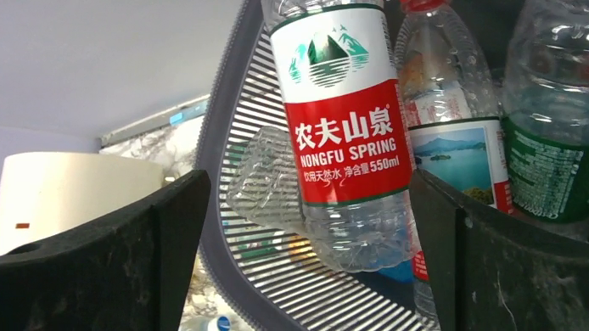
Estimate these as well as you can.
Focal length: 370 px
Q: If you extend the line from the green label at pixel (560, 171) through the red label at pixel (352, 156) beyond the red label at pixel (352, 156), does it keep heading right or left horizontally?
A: Left
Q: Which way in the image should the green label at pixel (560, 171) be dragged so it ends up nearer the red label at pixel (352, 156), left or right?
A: Left
